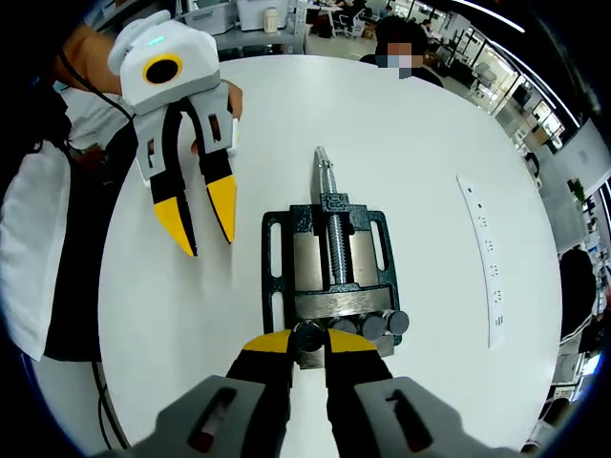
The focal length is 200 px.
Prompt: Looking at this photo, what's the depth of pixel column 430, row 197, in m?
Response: Its depth is about 0.250 m.

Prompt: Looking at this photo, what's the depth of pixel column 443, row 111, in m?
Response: Its depth is about 0.367 m.

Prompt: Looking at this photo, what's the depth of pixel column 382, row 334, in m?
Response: Its depth is about 0.126 m.

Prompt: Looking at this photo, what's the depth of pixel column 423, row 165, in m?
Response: Its depth is about 0.272 m.

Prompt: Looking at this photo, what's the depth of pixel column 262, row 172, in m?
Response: Its depth is about 0.238 m.

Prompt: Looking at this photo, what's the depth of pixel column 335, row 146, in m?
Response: Its depth is about 0.264 m.

